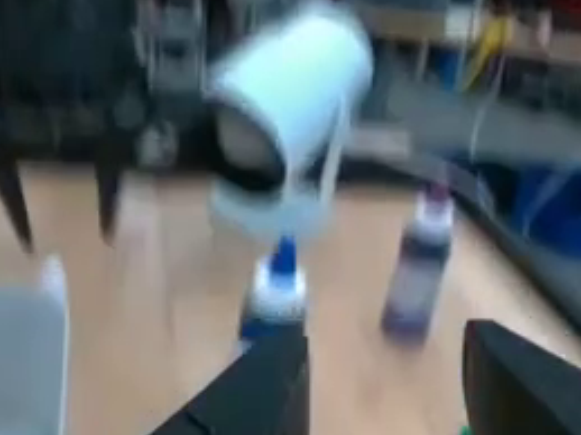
What's the range from the camera to the surface at (288, 72) in centimeters?
about 55.3 cm
Guess how far the surface at (120, 371) is from the lens. (Unit: centimeters)
about 42.6 cm
Next, the distance between the surface at (144, 180) and the surface at (346, 128). (Unit: centimeters)
about 20.3 cm
Given the surface at (346, 128) and the surface at (149, 178), return the one closer to the camera.
the surface at (346, 128)
Of the two, the surface at (391, 14) and the surface at (133, 142), which one is farther back?
the surface at (391, 14)
Distance of the surface at (144, 180) from camera < 30 cm?
no
How much distance lies between the surface at (133, 142) and the surface at (120, 371), point to point in centimeters?
about 13.8 cm
